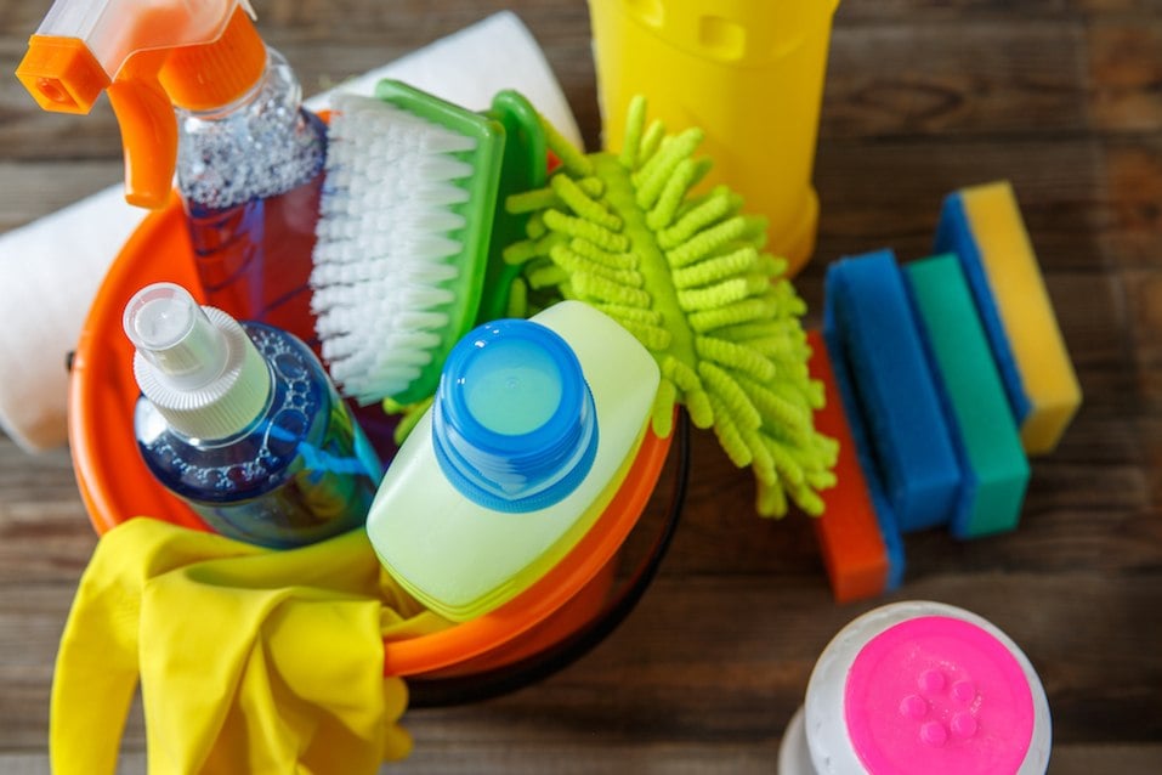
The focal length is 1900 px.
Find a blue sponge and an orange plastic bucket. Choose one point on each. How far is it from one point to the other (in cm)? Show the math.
Blue sponge: pixel (891, 386), depth ≈ 62.1 cm
Orange plastic bucket: pixel (146, 497), depth ≈ 57.6 cm
Gap across the image ≈ 23.6 cm
Depth gap = 62.1 - 57.6 = 4.5 cm
Total distance = √(gap across the image² + depth gap²) = √(23.6² + 4.5²) = 24.0 cm
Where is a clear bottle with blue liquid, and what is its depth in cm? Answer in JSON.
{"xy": [254, 199], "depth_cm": 56.7}
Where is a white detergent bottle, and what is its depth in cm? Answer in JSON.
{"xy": [513, 457], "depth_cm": 47.6}
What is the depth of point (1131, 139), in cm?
69.3
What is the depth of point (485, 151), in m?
0.543
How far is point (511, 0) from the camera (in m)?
0.724
